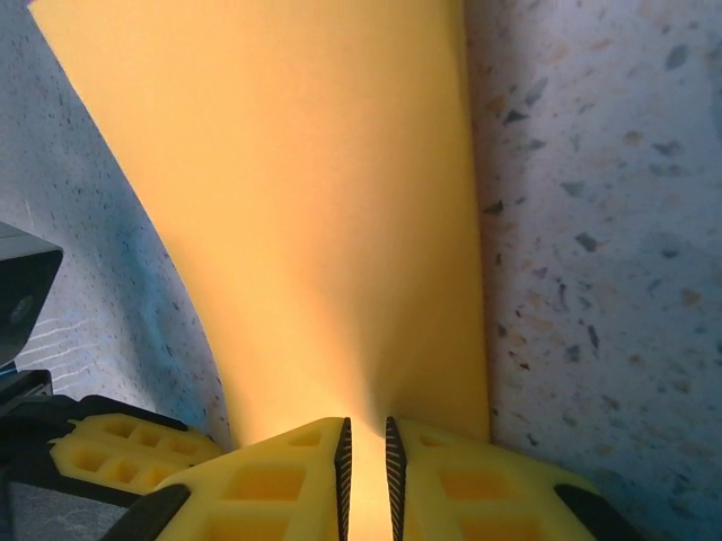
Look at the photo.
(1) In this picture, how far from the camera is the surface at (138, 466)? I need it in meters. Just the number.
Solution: 0.14
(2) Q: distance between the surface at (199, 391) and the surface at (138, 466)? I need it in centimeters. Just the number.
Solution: 3
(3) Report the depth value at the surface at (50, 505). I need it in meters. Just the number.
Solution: 0.12
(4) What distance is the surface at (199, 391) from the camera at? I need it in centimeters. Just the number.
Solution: 17
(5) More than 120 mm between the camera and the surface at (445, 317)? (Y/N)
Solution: N
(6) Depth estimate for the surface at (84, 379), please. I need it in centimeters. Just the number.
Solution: 31
